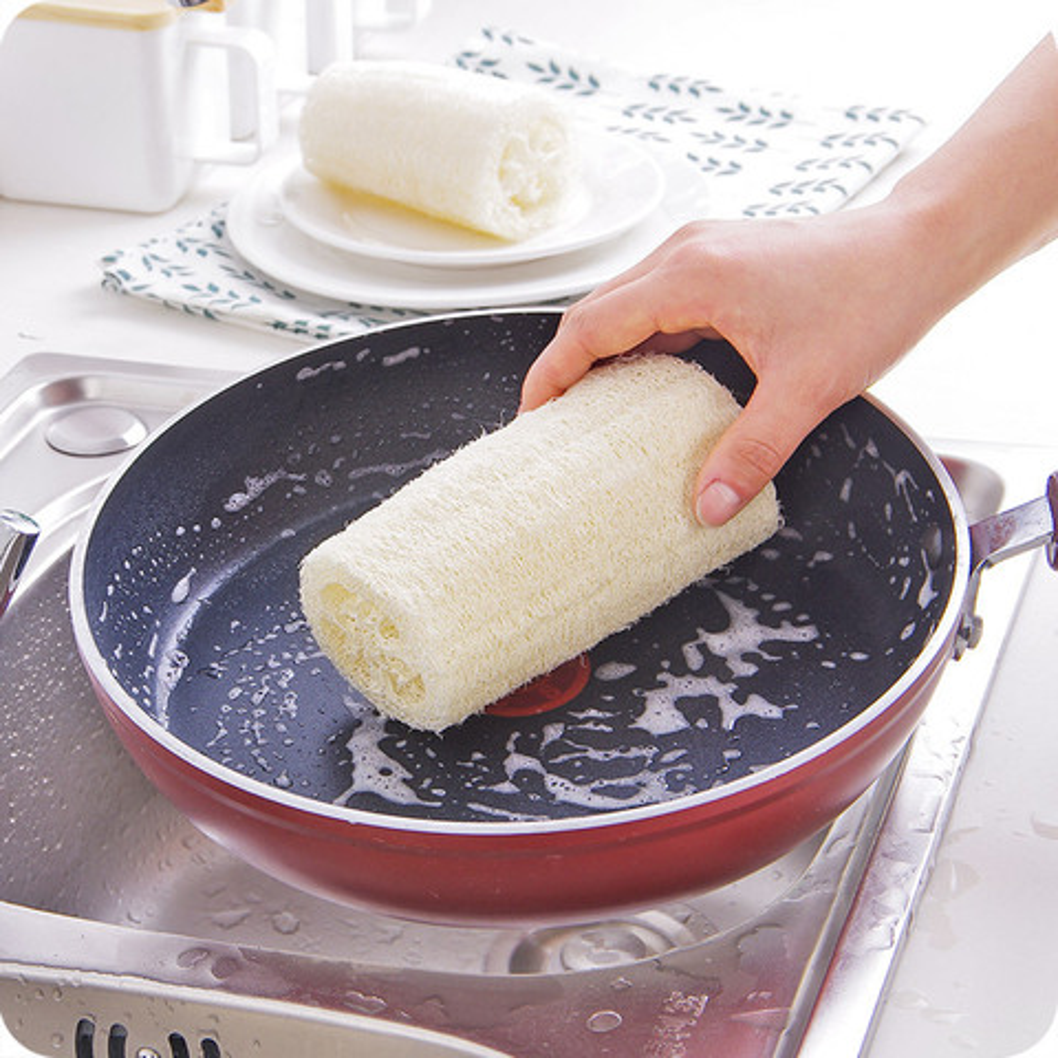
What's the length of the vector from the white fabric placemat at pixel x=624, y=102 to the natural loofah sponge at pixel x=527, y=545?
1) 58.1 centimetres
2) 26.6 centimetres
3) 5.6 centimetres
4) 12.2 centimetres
1)
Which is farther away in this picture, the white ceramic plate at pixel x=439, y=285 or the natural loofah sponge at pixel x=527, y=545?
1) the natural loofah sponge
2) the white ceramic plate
2)
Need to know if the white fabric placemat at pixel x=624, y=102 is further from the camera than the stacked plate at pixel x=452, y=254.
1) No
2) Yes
2)
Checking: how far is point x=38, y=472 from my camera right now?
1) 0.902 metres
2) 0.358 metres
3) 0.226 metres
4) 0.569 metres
1)
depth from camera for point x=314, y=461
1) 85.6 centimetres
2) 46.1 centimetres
1)
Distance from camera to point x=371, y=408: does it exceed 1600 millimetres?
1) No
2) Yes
1)
